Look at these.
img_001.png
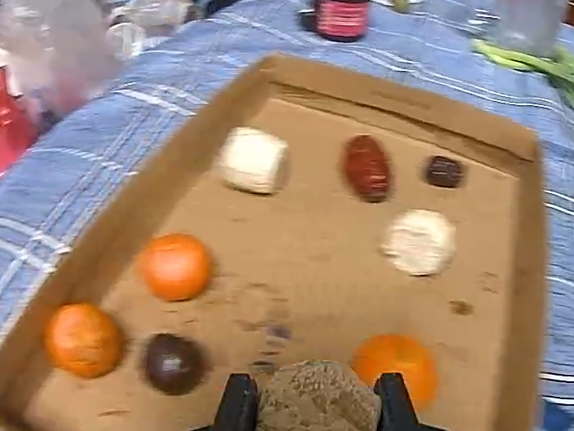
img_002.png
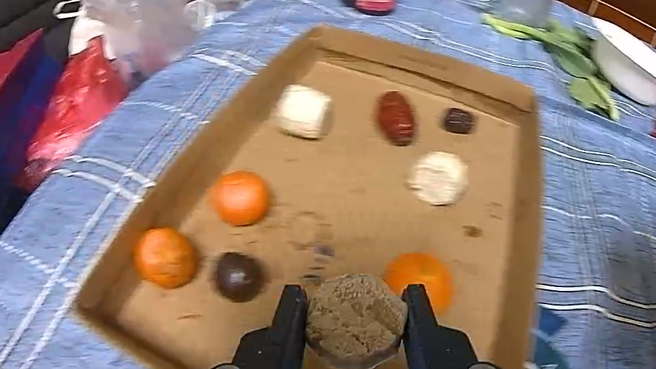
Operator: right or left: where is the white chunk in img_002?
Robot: right
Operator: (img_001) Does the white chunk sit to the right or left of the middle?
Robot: right
